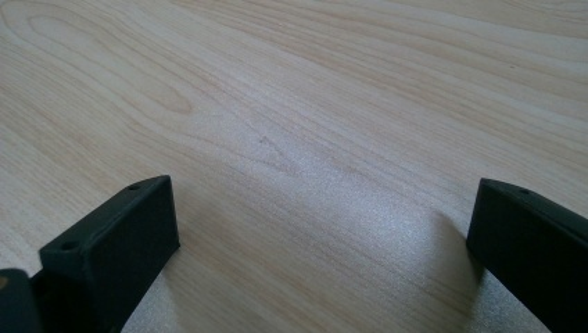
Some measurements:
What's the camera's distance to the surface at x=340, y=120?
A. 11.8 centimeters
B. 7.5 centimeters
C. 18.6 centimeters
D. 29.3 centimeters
A. 11.8 centimeters
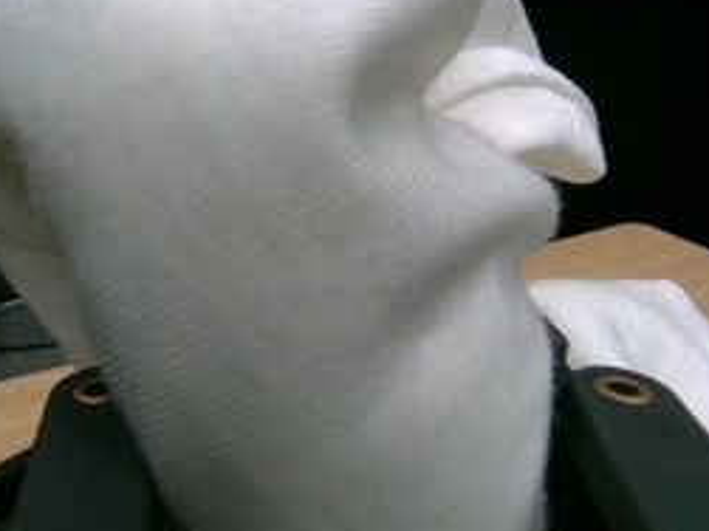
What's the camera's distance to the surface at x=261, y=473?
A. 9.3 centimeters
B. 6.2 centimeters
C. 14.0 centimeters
B. 6.2 centimeters
